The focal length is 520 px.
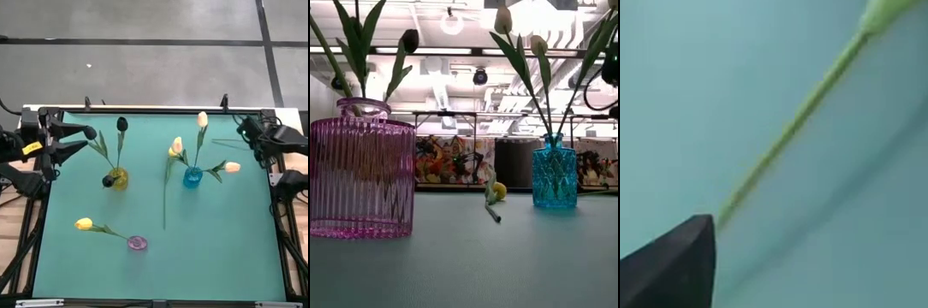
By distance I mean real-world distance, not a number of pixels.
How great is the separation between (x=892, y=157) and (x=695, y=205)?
9.5 cm

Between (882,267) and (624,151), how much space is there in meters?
0.140

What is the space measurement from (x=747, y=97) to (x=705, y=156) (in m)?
0.035

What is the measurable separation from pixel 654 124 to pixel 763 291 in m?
0.095

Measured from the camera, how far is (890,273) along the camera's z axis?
200mm

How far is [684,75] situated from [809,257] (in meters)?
0.103

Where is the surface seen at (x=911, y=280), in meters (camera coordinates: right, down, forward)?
(0.053, 0.049, 0.196)

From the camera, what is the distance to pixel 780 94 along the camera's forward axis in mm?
223

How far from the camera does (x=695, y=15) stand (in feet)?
0.801

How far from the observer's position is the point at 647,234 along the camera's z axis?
0.255 metres

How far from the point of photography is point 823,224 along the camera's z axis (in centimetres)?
21.3

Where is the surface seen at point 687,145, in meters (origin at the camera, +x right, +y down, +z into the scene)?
(-0.040, -0.004, 0.245)

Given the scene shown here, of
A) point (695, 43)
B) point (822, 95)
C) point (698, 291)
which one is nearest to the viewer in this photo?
point (698, 291)

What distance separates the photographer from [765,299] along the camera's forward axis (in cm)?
22.5

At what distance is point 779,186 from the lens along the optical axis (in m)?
0.223

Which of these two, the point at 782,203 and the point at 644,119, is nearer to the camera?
the point at 782,203

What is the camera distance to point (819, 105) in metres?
0.214

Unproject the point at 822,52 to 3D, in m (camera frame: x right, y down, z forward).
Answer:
(0.021, -0.042, 0.214)

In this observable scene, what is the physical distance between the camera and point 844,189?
0.209 m

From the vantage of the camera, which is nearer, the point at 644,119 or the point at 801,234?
the point at 801,234

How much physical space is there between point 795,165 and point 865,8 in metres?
0.071

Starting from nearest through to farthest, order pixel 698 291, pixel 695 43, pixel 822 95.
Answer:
pixel 698 291 < pixel 822 95 < pixel 695 43
